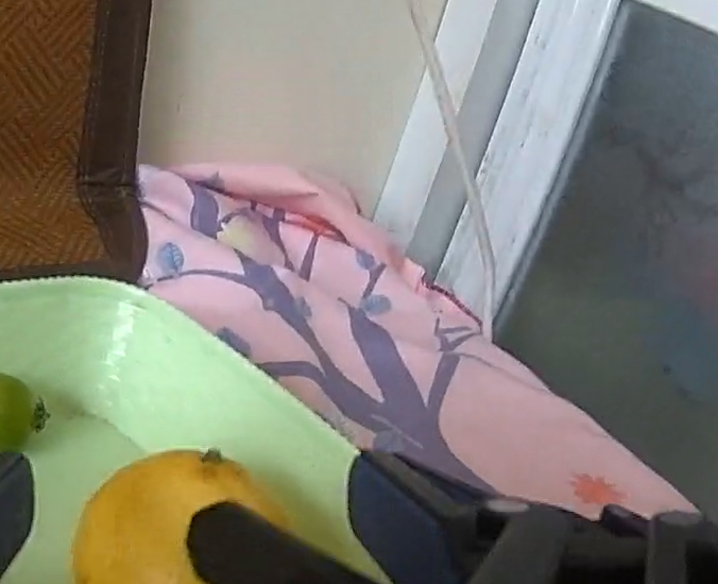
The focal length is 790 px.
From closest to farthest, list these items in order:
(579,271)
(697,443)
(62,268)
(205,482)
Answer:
(205,482) → (62,268) → (697,443) → (579,271)

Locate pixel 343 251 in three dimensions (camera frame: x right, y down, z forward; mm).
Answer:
(-10, -27, 521)

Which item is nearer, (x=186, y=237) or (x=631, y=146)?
(x=186, y=237)

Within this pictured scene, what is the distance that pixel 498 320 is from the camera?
0.599 metres

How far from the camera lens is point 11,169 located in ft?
1.263

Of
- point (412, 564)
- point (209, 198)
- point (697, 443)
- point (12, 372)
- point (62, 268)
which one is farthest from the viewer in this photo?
point (697, 443)

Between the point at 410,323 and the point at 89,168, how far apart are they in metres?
0.210

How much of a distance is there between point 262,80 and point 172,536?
374mm

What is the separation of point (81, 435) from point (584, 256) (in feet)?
1.262

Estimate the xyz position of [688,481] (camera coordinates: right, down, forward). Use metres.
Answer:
(0.232, 0.128, 0.504)

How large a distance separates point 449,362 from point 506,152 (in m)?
0.211

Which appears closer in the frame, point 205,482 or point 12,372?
point 205,482

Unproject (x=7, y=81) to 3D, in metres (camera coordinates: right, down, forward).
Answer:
(-0.170, -0.105, 0.353)

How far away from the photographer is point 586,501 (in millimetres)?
360

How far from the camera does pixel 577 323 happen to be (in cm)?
55.6

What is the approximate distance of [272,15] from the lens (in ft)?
1.569

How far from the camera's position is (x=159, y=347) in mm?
284

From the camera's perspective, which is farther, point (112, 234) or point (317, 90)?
point (317, 90)

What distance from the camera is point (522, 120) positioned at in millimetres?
551

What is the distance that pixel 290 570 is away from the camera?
14.1 centimetres

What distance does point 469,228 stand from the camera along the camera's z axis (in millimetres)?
599

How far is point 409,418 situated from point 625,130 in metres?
0.269

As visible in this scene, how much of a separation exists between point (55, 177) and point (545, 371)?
371 mm
